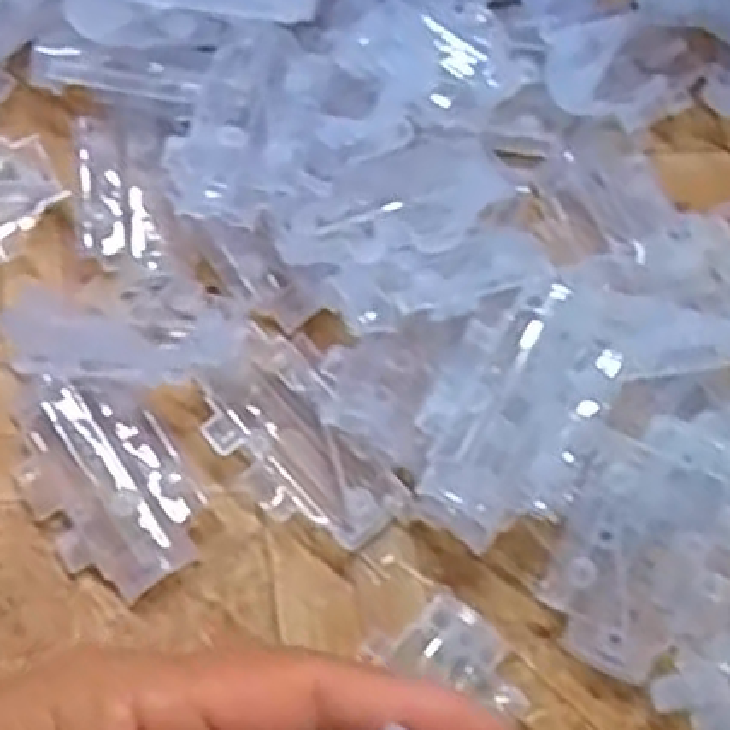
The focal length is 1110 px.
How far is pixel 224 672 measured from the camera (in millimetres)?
226

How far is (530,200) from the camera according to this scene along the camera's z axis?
361 millimetres

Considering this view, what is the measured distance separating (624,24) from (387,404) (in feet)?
0.524

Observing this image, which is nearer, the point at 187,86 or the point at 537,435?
the point at 537,435

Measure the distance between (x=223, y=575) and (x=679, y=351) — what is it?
147 millimetres

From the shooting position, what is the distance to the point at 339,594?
315mm

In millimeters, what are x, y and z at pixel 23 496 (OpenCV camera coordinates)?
(-97, 37, 312)

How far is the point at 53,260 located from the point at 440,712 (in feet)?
0.627

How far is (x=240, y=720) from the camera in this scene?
0.736 ft

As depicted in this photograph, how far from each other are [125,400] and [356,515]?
0.240 feet

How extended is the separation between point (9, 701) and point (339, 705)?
0.065 metres

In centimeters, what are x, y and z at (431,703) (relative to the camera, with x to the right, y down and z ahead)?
(1.3, 6.8, 22.7)

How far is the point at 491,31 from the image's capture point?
36.1cm

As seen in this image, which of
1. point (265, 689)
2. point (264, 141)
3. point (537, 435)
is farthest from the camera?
point (264, 141)

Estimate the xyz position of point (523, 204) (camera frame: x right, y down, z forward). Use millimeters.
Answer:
(52, -52, 362)

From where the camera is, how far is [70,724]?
0.706 ft

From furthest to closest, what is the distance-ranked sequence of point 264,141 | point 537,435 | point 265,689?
1. point 264,141
2. point 537,435
3. point 265,689

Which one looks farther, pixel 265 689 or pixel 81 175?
pixel 81 175

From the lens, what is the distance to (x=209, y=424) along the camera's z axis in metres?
0.313

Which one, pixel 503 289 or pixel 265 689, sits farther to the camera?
pixel 503 289

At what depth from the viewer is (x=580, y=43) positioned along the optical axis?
1.191 feet

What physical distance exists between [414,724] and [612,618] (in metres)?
0.096

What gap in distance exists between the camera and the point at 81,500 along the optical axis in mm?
311
